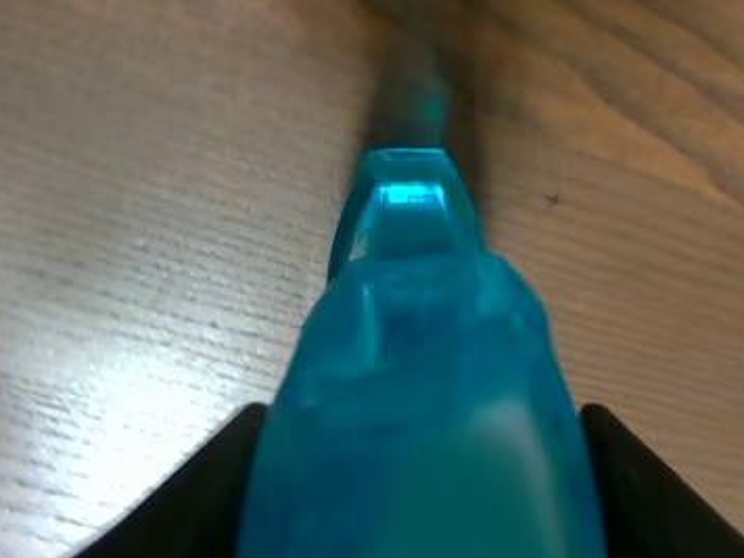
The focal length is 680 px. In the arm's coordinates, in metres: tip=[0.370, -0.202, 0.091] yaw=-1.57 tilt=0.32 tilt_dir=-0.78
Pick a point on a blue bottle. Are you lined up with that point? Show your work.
Blue bottle: at (423, 475)
Spot straight below the gripper: (329, 245)
Offset right in the picture ≈ -0.003 m
Offset up in the picture ≈ 0.009 m (measured in the arm's xy plane; from this camera angle, the point appears below the landing spot)
Picture right, in the arm's axes = (cos(yaw), sin(yaw)) = (cos(-1.57), sin(-1.57)) = (0.001, -1.000)
Picture up, in the arm's axes = (-sin(yaw), cos(yaw)) = (1.000, 0.001)
Move = offset right × picture right + offset up × picture up = -0.003 × (0.001, -1.000) + 0.009 × (1.000, 0.001) = (0.009, 0.003) m
New position = tip + move = (0.370, -0.202) + (0.009, 0.003) = (0.379, -0.199) m
Length of the move = √(0.009² + 0.003²) = 0.009 m
Lined up (within 0.02 m)? 0.009 < 0.02, so yes
